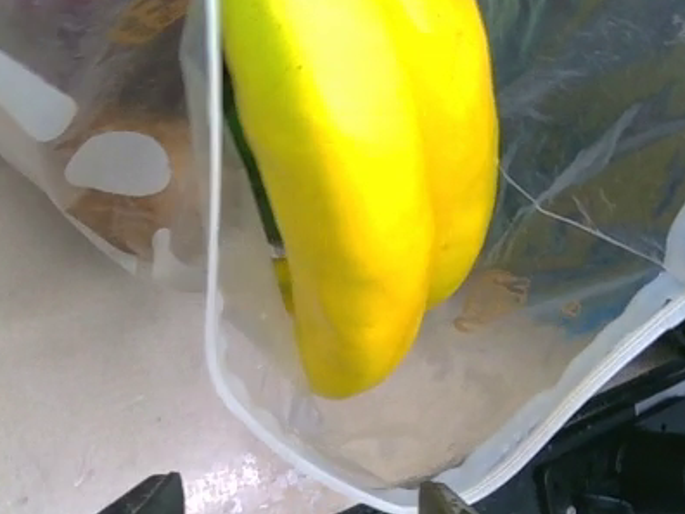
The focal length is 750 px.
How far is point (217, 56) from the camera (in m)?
0.14
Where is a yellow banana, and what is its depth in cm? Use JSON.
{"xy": [324, 92], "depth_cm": 14.0}
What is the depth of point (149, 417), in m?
0.35
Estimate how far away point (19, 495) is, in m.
0.32
